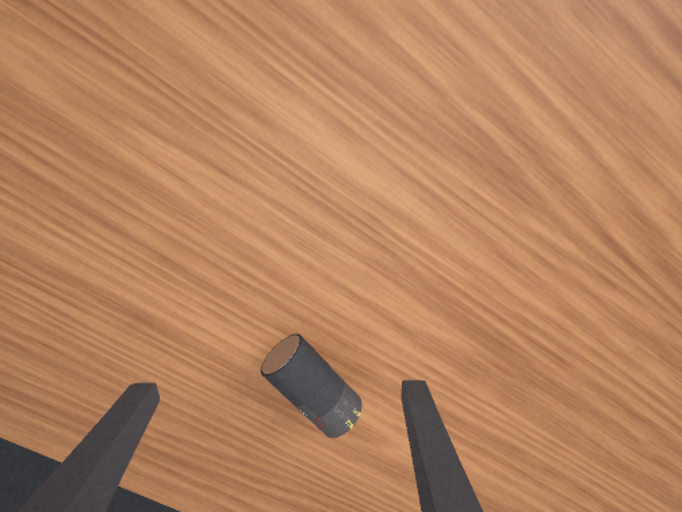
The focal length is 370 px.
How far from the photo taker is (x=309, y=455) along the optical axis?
229 millimetres

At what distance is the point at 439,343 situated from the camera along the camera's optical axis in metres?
0.19

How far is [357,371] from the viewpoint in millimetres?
202

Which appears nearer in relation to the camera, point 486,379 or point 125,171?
point 125,171

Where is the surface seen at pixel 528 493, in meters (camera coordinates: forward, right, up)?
(0.241, 0.121, -0.154)

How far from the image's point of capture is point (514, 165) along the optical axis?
15.7 cm

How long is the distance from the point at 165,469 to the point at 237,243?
166mm

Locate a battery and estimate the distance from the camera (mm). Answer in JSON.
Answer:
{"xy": [311, 385], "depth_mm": 175}

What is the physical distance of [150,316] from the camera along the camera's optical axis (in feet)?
0.62

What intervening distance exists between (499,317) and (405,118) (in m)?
0.11

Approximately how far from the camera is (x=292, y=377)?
172mm

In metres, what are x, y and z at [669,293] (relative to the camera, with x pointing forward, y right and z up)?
(0.181, 0.159, -0.018)

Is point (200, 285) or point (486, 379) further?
point (486, 379)

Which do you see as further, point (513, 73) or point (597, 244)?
point (597, 244)

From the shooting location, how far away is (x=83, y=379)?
0.677ft

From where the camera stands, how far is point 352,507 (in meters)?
0.25

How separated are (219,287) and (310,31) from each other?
118mm
